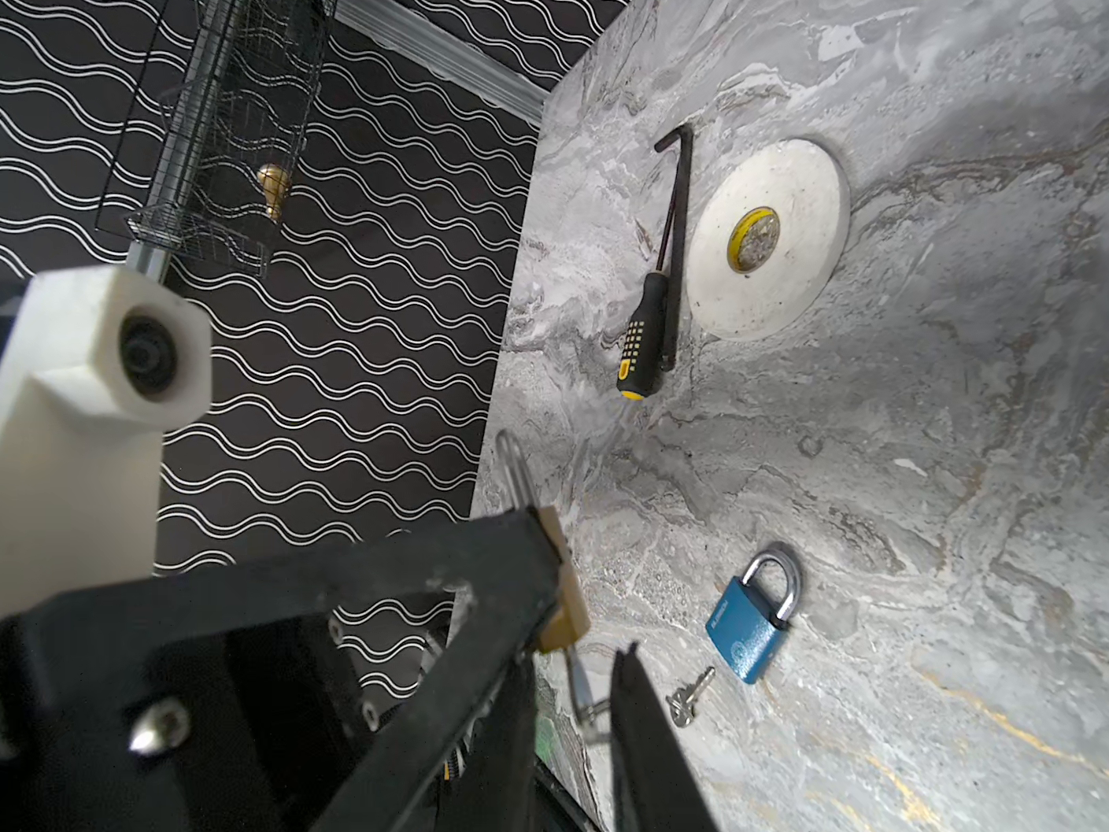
Does a rightward nudge carry the blue padlock away from the centre or toward the centre of the image?
=> Away from the centre
Which would need the larger protective sleeve, the blue padlock or the white tape roll?
=> The white tape roll
At the same range, which of the white tape roll or the blue padlock would return fewer points to a depth camera?
=> The blue padlock
